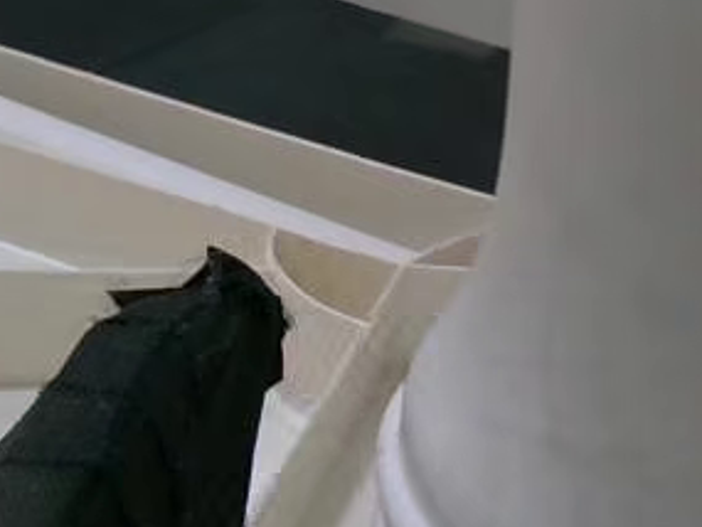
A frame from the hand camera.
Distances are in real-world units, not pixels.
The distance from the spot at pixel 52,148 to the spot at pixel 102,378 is 23.1 cm.
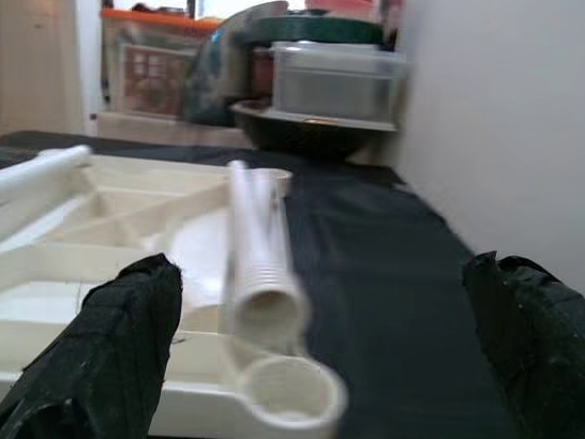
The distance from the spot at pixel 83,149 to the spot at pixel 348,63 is 53.4 cm.
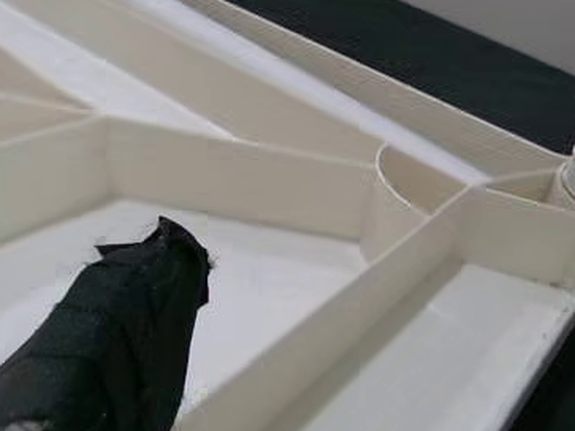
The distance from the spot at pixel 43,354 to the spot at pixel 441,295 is 19.8 cm.
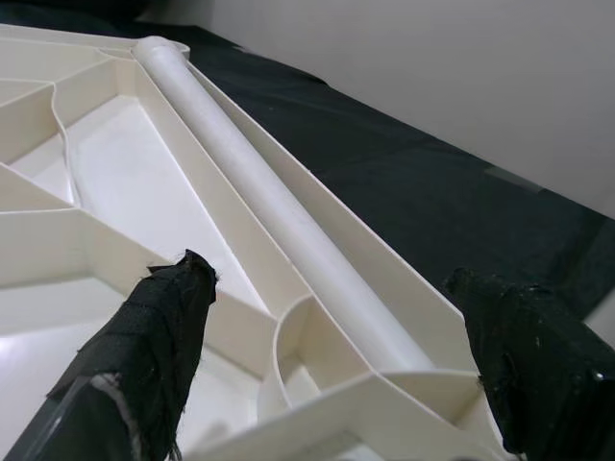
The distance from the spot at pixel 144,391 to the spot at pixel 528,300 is 7.2 cm.
